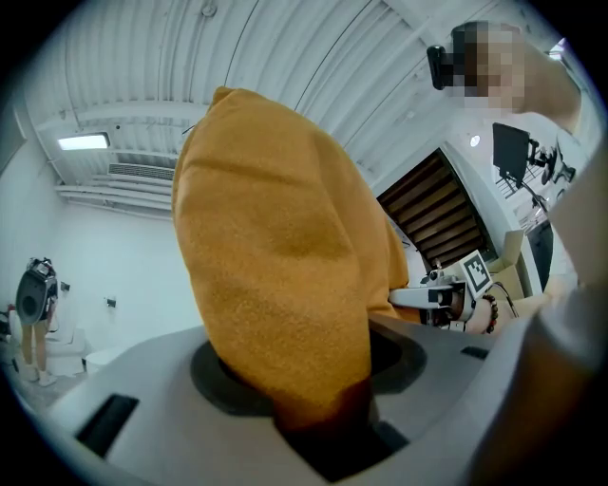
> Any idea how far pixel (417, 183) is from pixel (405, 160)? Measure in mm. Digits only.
655
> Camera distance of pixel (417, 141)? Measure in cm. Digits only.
126.2
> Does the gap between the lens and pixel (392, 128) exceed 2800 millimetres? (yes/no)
no
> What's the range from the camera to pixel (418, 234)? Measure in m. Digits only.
2.310
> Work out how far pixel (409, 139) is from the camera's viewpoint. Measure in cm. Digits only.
134.5
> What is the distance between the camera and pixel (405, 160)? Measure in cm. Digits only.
141.9
